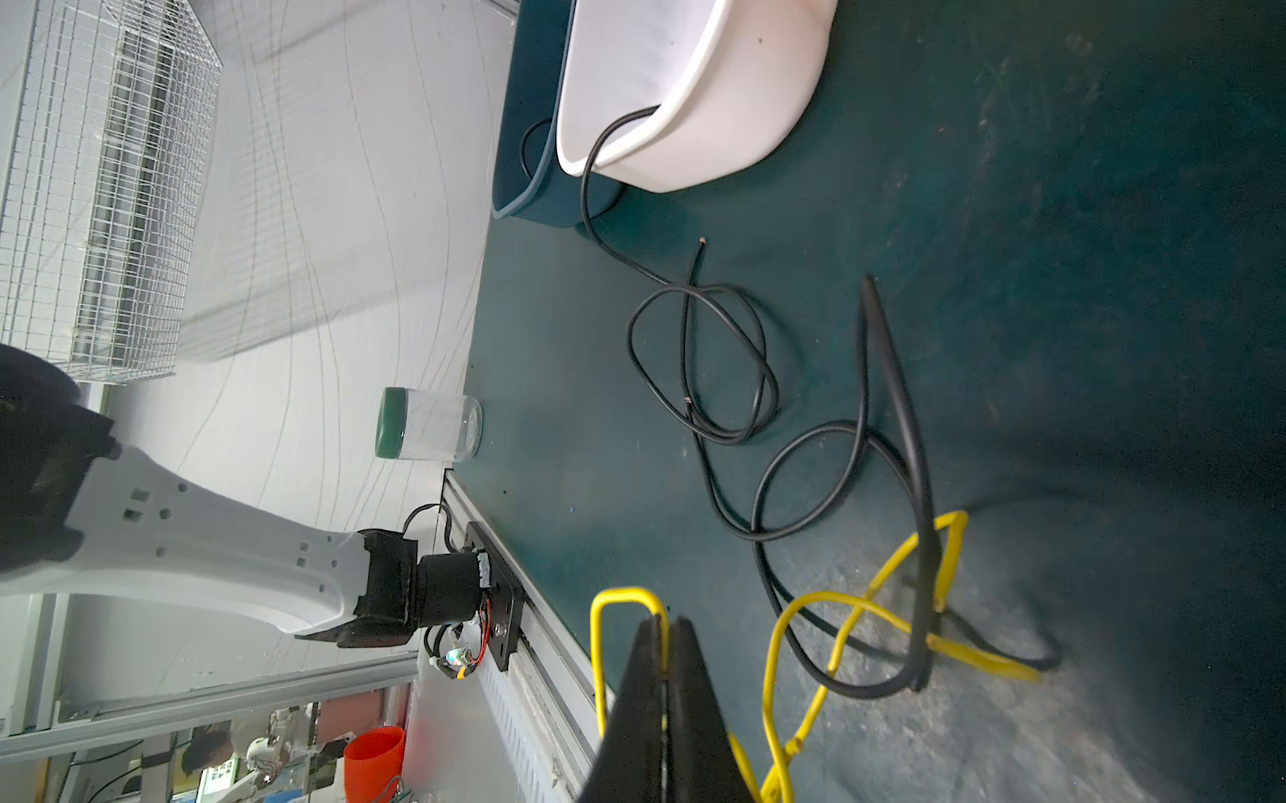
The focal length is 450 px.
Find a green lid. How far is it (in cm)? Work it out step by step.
Position in the image: (390, 430)
Endpoints: (386, 458), (397, 387)
Size in pixels = sqrt((397 - 386)**2 + (458 - 387)**2) = 72 px
Actual size ~ 8.1 cm
Distance from the camera = focal length * actual size / size in pixels = 450 * 8.1 / 72 = 50.6 cm
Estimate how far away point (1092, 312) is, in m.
0.113
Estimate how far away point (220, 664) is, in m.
0.607
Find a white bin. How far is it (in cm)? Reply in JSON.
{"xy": [721, 62], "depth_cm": 16.1}
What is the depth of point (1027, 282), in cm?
12.5
